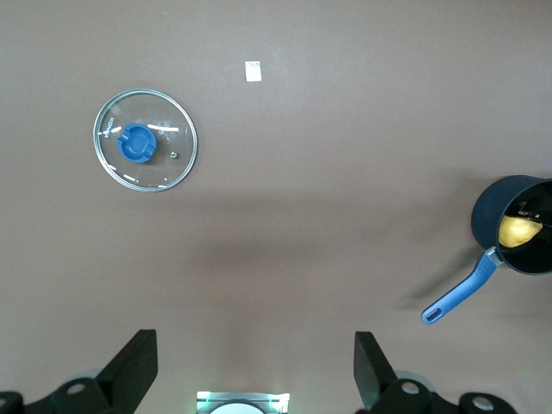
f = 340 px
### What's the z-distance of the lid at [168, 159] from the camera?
Approximately 57.5 centimetres.

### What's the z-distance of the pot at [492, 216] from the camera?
Approximately 57.2 centimetres.

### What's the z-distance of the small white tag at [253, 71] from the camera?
Approximately 54.8 centimetres.

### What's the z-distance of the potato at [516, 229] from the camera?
Approximately 60.8 centimetres.

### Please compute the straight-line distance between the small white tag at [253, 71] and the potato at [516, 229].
The distance is about 55.0 centimetres.

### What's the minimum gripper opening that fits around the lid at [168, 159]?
About 17.4 centimetres, judging by the image.

